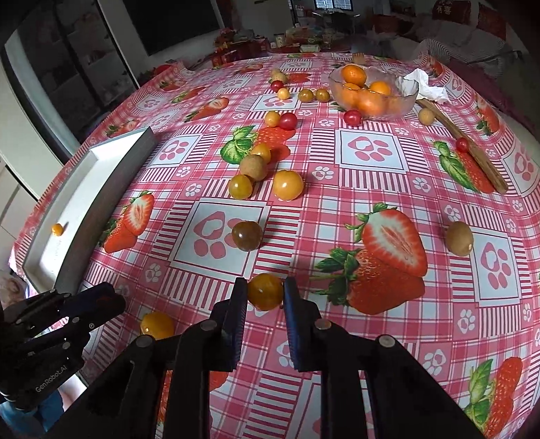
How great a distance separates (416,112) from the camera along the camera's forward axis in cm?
23.9

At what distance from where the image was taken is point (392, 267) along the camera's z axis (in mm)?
128

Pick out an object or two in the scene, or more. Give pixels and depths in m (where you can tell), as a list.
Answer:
- wooden stick [482, 160]
- crumpled white tissue [427, 87]
- yellow tomato [265, 291]: 0.109 m
- dark tomato [247, 235]: 0.145 m

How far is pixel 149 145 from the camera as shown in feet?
0.90

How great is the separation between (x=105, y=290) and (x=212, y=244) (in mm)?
109

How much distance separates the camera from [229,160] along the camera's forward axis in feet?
0.74

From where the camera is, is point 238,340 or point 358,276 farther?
point 358,276

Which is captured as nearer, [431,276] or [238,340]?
[238,340]

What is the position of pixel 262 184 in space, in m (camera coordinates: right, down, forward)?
(-0.007, -0.032, 0.195)

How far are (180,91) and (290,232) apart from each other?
0.55m

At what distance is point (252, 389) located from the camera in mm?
99

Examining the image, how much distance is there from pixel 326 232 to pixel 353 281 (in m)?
0.04

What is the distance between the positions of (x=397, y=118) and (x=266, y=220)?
0.21 metres

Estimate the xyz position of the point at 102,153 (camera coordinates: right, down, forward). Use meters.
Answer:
(-0.347, -0.143, 0.329)

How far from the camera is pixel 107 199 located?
21.3 centimetres

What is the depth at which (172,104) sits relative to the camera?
42.0 centimetres

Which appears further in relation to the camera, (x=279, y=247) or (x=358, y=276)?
(x=279, y=247)

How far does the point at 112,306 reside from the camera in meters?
0.12
